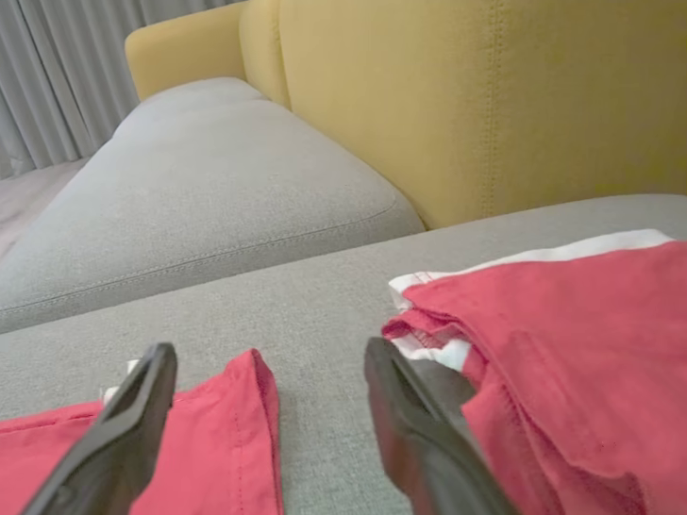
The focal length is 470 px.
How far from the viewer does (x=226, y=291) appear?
0.327m

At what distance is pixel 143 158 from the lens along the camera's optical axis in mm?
830

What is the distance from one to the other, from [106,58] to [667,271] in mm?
3591

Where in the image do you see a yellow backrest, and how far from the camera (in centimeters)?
(510, 85), 47.0 centimeters

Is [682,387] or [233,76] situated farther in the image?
[233,76]

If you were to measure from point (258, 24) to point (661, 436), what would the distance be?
1832mm

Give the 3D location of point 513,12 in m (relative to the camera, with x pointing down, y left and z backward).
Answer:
(-0.204, -0.140, -0.446)

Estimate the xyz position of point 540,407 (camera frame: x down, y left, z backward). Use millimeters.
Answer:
(43, -55, -138)

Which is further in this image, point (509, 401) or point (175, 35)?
point (175, 35)

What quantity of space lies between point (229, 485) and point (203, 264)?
35.9cm

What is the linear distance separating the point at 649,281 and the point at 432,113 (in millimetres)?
367

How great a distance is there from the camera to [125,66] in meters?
3.124

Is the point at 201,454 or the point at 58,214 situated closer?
the point at 201,454

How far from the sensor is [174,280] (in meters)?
0.484

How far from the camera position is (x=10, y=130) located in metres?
3.010

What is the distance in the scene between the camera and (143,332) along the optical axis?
279 millimetres

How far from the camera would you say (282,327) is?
26.1 centimetres

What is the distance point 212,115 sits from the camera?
120.3 centimetres
